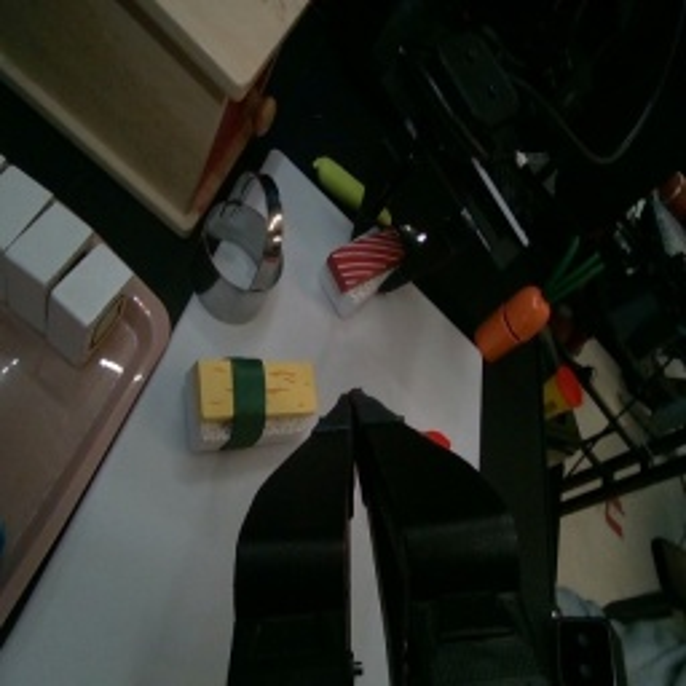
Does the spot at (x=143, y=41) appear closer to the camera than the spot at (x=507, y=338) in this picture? Yes.
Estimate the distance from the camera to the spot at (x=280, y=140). 38.3cm.
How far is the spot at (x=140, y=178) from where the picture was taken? 28.3cm.
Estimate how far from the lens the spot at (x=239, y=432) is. 24.1cm.
